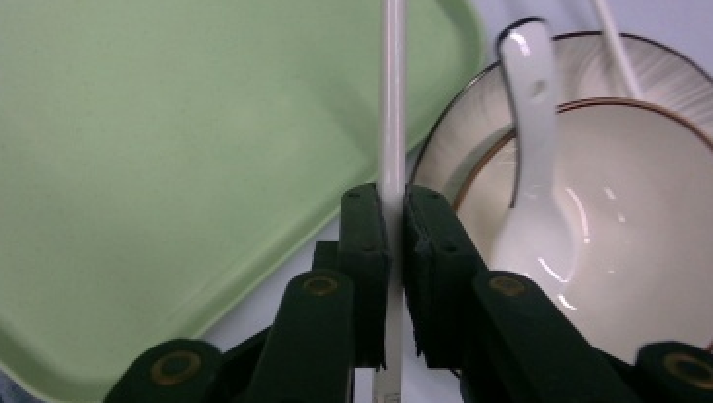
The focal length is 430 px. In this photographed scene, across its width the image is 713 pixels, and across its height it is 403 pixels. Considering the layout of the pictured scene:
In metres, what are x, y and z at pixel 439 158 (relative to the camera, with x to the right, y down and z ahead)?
(0.036, -0.019, 0.184)

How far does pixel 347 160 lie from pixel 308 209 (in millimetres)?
30

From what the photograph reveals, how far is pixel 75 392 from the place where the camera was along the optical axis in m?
0.194

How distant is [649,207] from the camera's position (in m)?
0.183

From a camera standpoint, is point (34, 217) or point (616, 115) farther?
point (34, 217)

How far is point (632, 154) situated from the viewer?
171mm

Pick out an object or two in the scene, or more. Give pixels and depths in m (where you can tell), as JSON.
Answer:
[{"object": "white bowl", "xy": [653, 215], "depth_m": 0.184}, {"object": "brown-rimmed plate", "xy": [468, 145]}, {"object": "white chopstick", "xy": [390, 78]}, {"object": "white spoon", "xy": [530, 156], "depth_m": 0.143}]

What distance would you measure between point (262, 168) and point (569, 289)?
0.157 meters

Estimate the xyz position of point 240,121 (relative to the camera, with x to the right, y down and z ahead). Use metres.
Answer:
(-0.054, -0.037, 0.196)

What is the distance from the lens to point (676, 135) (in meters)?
0.152

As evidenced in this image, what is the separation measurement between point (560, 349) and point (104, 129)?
0.200 m

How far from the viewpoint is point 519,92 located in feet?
0.415

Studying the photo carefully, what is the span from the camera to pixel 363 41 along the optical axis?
7.86 inches

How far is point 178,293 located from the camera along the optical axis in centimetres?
20.0

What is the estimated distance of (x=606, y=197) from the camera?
0.640ft

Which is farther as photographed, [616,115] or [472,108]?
[472,108]

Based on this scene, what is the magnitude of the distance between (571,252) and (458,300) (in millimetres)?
148
